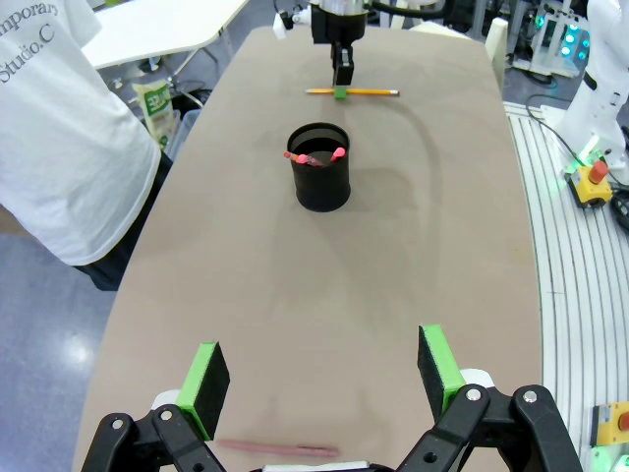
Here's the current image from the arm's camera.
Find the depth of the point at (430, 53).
The point at (430, 53) sits 28.0 inches from the camera.
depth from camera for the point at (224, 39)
The point at (224, 39) is at a depth of 37.1 inches.
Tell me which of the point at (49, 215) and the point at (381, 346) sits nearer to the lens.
Between the point at (49, 215) and the point at (381, 346), the lens is nearest to the point at (381, 346).
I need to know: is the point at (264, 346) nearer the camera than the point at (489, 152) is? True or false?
True.
